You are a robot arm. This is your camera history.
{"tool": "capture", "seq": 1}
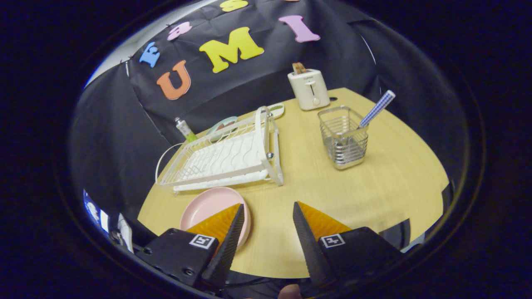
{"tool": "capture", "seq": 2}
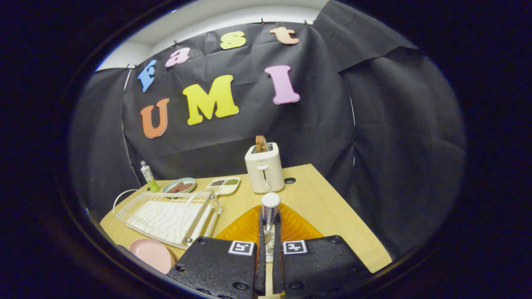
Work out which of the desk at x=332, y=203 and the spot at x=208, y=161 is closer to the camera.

The desk at x=332, y=203

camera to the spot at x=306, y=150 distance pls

About 0.820 m

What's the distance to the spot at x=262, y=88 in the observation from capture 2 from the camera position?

About 0.719 m

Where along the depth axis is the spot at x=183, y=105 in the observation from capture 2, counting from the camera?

About 0.699 m

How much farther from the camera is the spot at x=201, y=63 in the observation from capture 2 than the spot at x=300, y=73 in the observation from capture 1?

0.235 m

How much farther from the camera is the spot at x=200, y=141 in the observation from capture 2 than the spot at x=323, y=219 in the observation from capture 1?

0.665 m

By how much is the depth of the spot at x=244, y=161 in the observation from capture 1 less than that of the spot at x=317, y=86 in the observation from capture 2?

0.339 m

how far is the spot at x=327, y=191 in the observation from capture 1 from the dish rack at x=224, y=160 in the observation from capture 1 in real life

About 0.326 m

